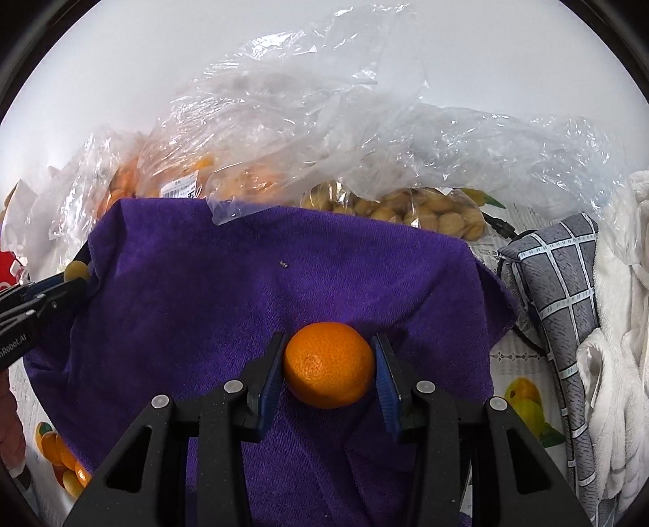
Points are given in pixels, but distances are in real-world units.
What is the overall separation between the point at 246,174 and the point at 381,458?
0.653ft

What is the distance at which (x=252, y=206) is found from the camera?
0.515 ft

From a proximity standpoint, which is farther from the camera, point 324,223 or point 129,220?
point 129,220

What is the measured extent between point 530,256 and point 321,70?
200mm

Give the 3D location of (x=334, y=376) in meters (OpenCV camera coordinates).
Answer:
(0.002, 0.039, 0.091)

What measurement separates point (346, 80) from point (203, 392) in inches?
8.87

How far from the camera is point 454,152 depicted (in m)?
0.11

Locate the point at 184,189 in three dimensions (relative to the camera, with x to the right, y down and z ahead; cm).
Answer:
(-12.9, -7.8, 18.7)

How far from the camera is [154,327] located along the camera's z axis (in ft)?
0.47

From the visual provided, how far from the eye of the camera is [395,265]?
5.66 inches

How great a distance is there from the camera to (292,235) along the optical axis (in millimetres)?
161

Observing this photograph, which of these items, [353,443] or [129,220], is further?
[129,220]

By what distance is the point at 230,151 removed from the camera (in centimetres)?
18.2

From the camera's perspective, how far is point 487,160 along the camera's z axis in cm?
11.0

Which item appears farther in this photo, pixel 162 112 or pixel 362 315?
pixel 162 112

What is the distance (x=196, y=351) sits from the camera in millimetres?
134

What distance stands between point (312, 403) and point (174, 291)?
13.3 cm
